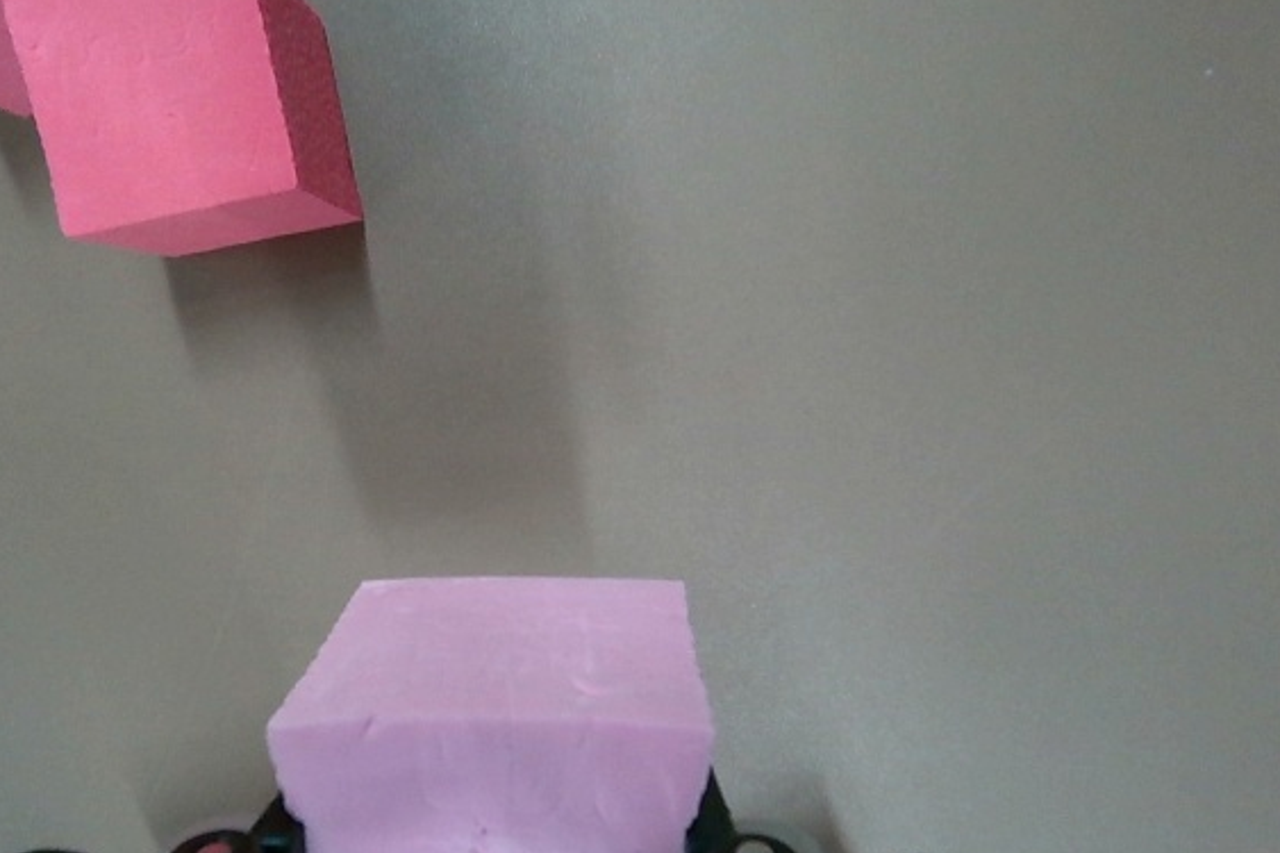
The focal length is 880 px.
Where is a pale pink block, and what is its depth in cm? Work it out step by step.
Pixel: (492, 744)
Edges: (285, 792), (701, 792)
Apparent span = 701 − 285 = 416 px
Real span ≈ 5.8 cm
Distance = focal length × real span / apparent span = 880 × 5.8 / 416 = 12.3 cm
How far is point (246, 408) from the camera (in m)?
0.280
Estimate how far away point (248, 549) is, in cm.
28.8
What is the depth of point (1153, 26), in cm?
25.2
